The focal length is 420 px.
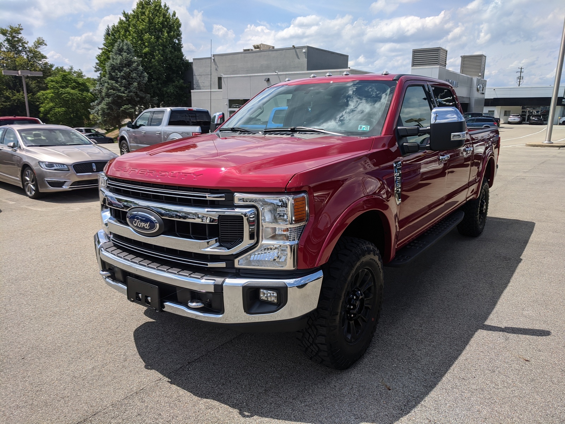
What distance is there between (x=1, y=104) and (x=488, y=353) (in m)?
70.2

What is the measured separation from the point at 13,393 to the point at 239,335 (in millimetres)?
1536

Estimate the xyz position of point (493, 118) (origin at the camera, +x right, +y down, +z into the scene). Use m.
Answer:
(19.81, -8.72, 39.38)

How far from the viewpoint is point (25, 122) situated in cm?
1498

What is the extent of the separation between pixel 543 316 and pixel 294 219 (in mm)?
2766

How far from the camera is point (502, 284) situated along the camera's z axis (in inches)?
174

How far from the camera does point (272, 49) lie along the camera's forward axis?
135 ft

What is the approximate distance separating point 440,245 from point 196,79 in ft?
151

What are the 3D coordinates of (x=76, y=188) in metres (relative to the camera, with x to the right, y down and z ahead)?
(-4.27, -0.49, 8.72)

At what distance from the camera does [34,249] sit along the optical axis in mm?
5430

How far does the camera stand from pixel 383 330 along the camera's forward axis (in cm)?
340

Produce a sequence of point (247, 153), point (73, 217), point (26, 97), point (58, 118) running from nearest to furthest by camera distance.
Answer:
point (247, 153) < point (73, 217) < point (26, 97) < point (58, 118)

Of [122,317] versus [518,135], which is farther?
[518,135]

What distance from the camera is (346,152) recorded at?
289 cm

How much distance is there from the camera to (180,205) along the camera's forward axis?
252 cm

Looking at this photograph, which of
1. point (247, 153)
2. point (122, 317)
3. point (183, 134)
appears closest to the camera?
point (247, 153)

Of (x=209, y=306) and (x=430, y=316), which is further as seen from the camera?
(x=430, y=316)

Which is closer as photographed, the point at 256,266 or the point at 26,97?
the point at 256,266

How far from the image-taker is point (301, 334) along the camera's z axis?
2.64 meters

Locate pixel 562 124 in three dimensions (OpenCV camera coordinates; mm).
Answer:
(42051, -13063, 63031)

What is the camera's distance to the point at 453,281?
4.52 metres

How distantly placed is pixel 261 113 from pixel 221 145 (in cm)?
110

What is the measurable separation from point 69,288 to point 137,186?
6.87 ft
